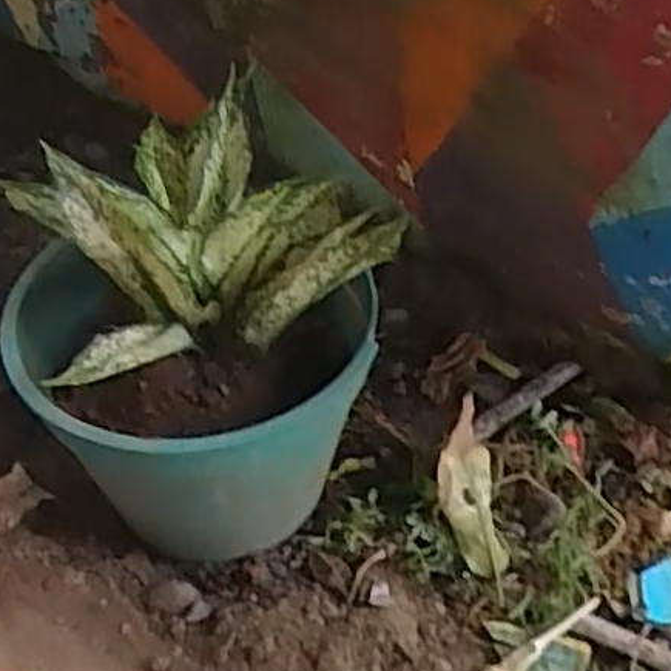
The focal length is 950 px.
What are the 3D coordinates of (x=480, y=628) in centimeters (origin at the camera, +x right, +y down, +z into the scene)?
(9.6, 19.3, 63.2)

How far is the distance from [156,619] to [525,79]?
448mm

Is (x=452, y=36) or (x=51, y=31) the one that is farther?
(x=51, y=31)

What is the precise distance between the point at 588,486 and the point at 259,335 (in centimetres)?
29.2

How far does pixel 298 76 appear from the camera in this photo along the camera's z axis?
2.649 feet

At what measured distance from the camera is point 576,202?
2.320 ft

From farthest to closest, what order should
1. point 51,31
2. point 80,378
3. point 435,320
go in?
point 51,31 > point 435,320 > point 80,378

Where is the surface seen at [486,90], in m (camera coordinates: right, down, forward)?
(0.114, -0.185, 0.699)

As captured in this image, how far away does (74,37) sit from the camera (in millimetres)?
965

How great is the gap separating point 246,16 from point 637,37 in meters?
0.354

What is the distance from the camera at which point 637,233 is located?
2.234 ft

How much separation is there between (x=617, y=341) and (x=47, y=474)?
45.5cm

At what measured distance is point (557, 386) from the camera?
2.559ft

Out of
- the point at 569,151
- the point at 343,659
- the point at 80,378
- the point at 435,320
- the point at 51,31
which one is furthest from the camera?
the point at 51,31

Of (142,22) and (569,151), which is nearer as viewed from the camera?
(569,151)

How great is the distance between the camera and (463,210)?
774 mm

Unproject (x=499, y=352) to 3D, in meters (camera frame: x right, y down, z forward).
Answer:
(0.141, 0.014, 0.813)

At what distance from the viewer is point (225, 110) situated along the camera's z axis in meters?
0.568

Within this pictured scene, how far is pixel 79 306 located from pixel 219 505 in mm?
188

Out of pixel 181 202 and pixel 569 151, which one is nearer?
pixel 181 202

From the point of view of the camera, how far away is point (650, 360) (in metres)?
0.756

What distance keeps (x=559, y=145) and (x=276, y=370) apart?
0.883 feet

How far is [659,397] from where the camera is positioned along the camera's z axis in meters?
0.768
